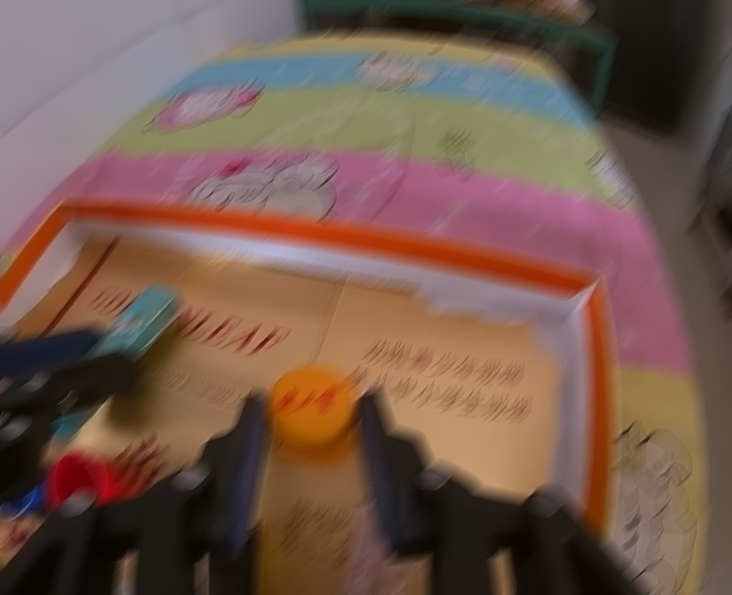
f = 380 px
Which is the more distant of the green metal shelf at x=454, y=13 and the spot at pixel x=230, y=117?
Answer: The green metal shelf at x=454, y=13
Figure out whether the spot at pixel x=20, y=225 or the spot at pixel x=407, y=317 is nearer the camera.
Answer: The spot at pixel x=407, y=317
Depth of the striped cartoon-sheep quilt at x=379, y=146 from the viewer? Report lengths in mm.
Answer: ~252 millimeters
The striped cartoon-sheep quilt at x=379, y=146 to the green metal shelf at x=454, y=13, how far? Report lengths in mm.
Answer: ~761 millimeters
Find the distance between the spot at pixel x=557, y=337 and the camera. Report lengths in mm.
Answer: ~151 millimeters
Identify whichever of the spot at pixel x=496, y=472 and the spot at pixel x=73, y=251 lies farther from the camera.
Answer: The spot at pixel x=73, y=251
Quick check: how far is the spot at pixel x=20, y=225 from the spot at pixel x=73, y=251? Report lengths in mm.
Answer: ~126 millimeters
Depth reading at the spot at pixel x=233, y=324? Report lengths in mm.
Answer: ~158 millimeters
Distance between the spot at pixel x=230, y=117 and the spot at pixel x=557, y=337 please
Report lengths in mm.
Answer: ~302 millimeters
